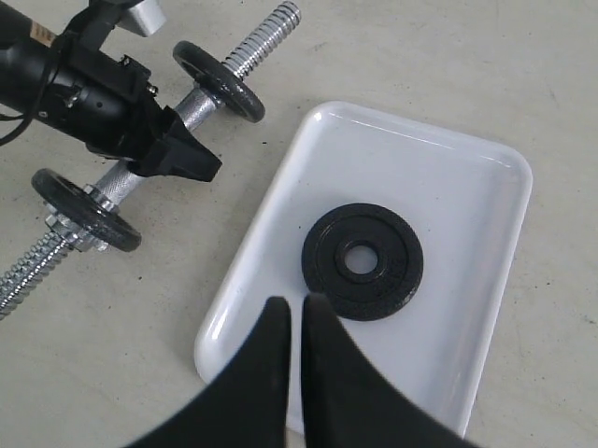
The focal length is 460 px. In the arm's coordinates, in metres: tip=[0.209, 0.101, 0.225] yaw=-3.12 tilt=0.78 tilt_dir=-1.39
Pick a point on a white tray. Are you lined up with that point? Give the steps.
White tray: pixel (460, 187)
Going straight down, the gripper lands at: (338, 378)
Offset right in the picture ≈ 0.104 m
Offset up in the picture ≈ 0.150 m
Picture right, in the arm's axes = (cos(yaw), sin(yaw)) = (cos(-3.12), sin(-3.12)) = (-1.000, -0.022)
Picture up, in the arm's axes = (-sin(yaw), cos(yaw)) = (0.022, -1.000)
Move = offset right * picture right + offset up * picture up = 0.104 * (-1.000, -0.022) + 0.150 * (0.022, -1.000) = (-0.101, -0.152) m
Target = tip + move = (0.209, 0.101) + (-0.101, -0.152) = (0.108, -0.051) m
Distance to move = sqrt((-0.101)^2 + (-0.152)^2) = 0.182 m
Lined up (within 0.02 m)? 0.182 >= 0.02, so no
